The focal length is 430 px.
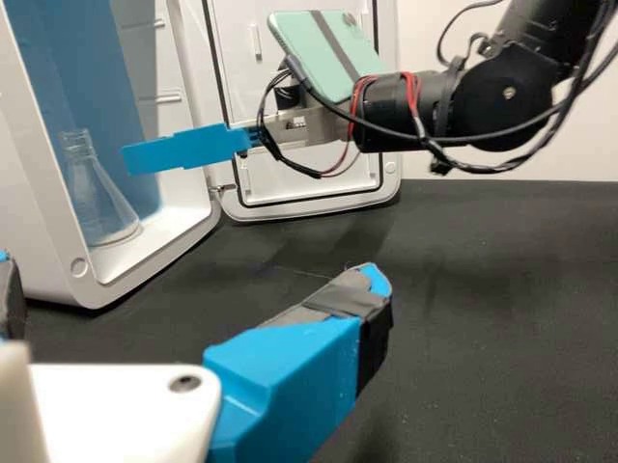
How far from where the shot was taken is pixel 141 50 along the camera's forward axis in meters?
0.56

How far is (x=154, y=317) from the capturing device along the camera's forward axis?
43.4cm

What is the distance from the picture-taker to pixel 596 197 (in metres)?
0.59

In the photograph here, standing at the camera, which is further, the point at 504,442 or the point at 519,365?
the point at 519,365

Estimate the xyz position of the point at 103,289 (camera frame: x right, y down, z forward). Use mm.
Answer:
(-209, 59, 449)

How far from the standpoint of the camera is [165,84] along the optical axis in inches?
22.24

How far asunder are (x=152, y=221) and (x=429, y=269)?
0.39 meters

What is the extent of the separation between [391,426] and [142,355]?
8.73 inches

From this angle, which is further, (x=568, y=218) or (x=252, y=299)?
(x=568, y=218)

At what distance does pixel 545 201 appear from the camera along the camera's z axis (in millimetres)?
599

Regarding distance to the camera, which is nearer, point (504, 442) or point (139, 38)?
point (504, 442)

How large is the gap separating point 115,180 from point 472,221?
0.48m

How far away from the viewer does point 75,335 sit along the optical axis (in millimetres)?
421

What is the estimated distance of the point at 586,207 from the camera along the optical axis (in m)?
0.56

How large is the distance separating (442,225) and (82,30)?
519mm

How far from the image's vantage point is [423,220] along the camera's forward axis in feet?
1.92

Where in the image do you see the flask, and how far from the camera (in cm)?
(93, 193), 53.3 cm

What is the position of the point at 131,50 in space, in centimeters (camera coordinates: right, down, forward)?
(-22.3, -23.3, 55.7)
